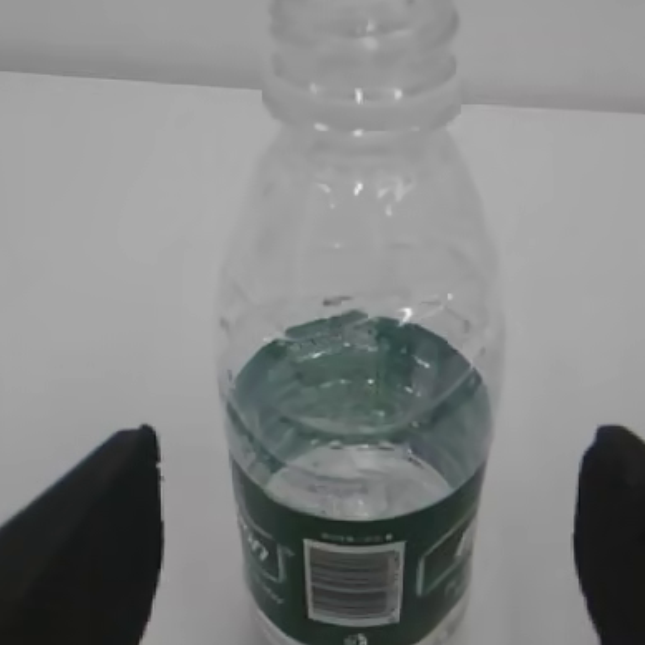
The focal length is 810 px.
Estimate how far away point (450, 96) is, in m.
0.500
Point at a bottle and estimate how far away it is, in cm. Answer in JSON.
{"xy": [362, 342], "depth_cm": 14.9}
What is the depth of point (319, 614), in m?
0.187
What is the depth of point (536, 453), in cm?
27.6
